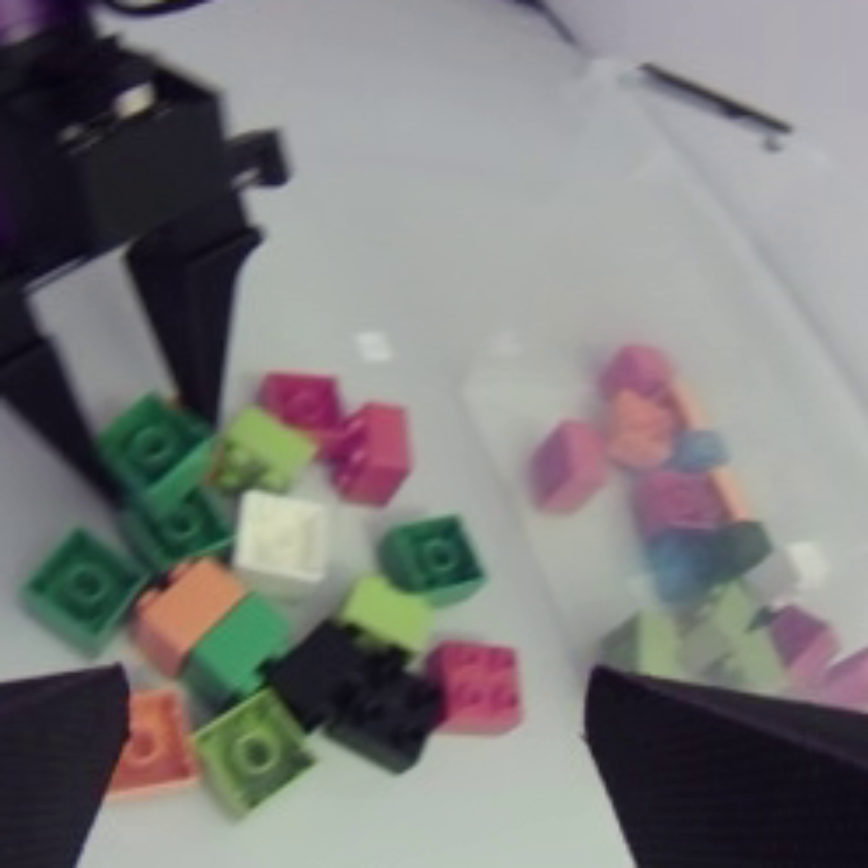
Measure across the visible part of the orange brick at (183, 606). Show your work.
True size ≈ 3.9 cm
Edge pixels: (144, 653), (219, 565)
Size in the image = √((219 − 144)² + (653 − 565)²) = 116 px
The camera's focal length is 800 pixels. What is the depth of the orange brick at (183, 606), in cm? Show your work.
Distance from the camera = focal length × true size ÷ size in the image = 800 × 3.9 ÷ 116 = 26.9 cm
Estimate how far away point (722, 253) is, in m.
0.222
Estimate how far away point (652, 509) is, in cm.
28.3
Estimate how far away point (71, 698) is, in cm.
7.9
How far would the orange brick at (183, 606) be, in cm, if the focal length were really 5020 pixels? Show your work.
Distance from the camera = focal length × true size ÷ size in the image = 5020 × 3.9 ÷ 116 = 168.8 cm
